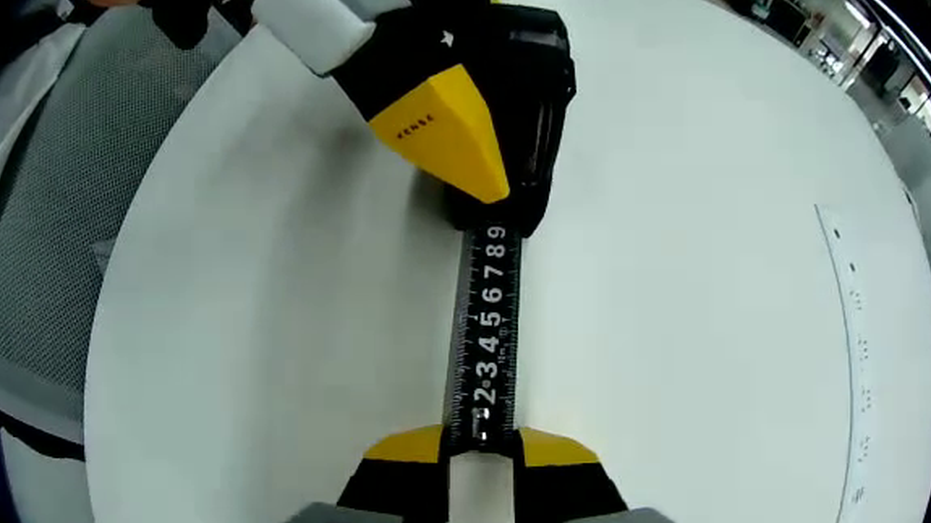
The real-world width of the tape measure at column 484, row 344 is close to 2.4 cm.
